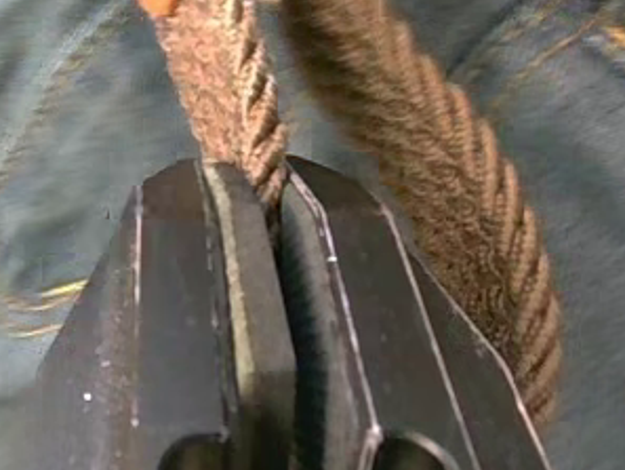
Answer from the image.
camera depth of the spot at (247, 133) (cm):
8
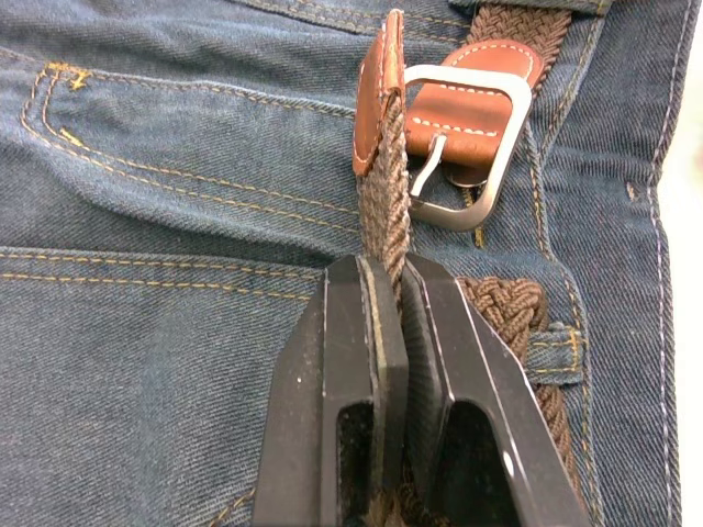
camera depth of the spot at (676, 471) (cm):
9
